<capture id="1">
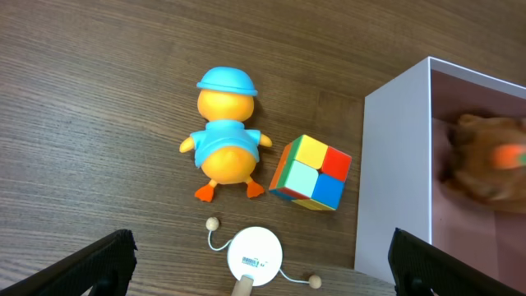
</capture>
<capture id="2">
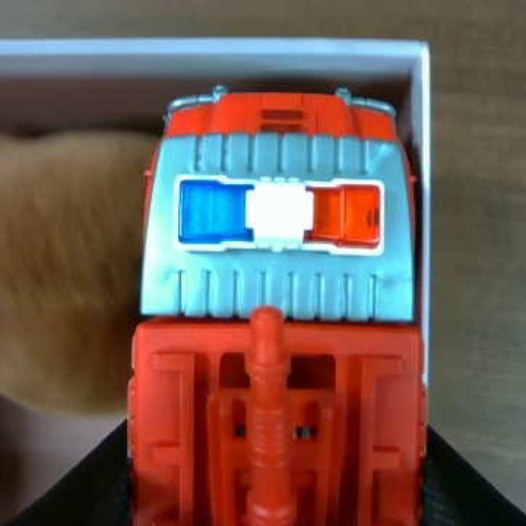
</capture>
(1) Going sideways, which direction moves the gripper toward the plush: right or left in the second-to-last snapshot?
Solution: Right.
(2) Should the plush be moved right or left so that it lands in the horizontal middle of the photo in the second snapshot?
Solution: Right.
